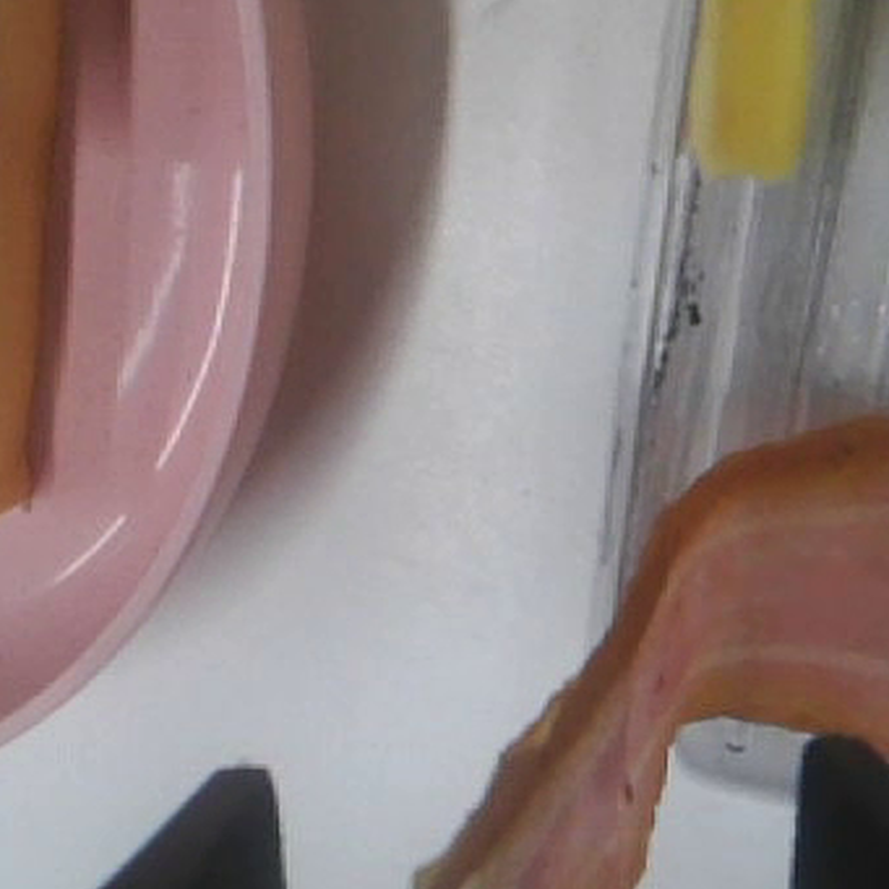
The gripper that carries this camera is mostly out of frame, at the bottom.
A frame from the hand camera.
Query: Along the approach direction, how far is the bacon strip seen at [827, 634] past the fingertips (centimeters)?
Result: The remaining forward travel before the fingers are even with the bacon strip seen at [827, 634] is 5 cm.
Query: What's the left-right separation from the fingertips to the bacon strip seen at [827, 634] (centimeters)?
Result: Measured left/right from the fingertips, the bacon strip seen at [827, 634] sits 4 cm right.
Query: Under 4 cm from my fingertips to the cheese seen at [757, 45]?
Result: nope
